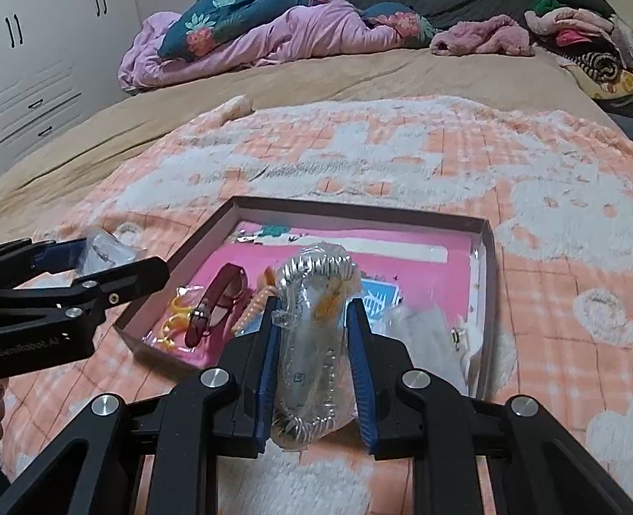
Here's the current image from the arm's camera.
Q1. How far away does the point at (311,367) sit from the point where this was shot?
A1. Roughly 0.11 m.

Q2. 0.1 m: is the point at (253,438) farther than that from the camera?
A2. Nope.

Q3. I want to know how far the point at (106,79) is from the point at (547,383).
A3. Roughly 2.96 m.

Q4. What is the depth value of the point at (107,10)?
A4. Roughly 1.94 m.

Q5. distance from camera to the point at (547,383)?
A5. Roughly 0.22 m.

Q6. Work out how far the point at (311,367) is from the point at (393,23).
A6. Roughly 1.56 m.

Q7. distance camera the point at (393,23)
A7. Roughly 1.26 m.

